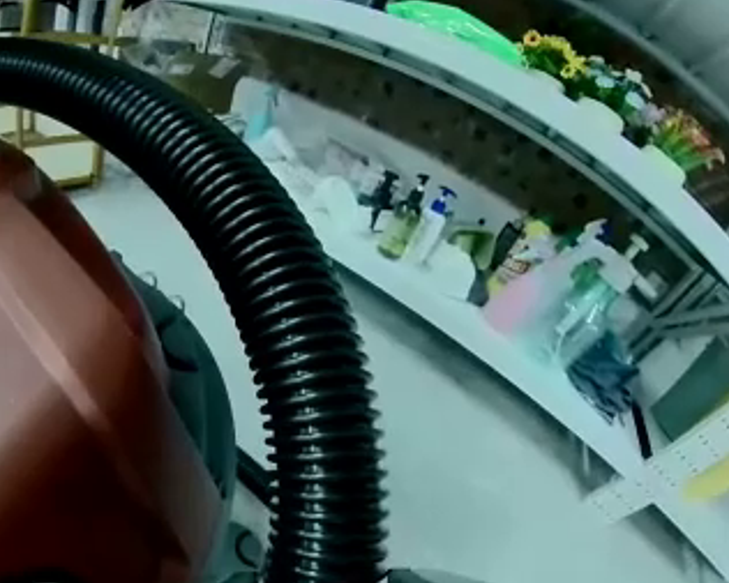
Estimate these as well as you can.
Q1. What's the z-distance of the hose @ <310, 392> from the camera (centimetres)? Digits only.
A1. 7.4

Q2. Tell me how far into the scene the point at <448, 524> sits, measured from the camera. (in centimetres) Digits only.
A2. 54.2

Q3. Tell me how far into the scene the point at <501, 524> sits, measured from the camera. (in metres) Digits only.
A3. 0.589

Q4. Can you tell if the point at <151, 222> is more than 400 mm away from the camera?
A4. yes

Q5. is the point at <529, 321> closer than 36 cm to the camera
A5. no

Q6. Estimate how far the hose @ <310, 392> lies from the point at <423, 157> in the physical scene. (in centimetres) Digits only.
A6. 134.0

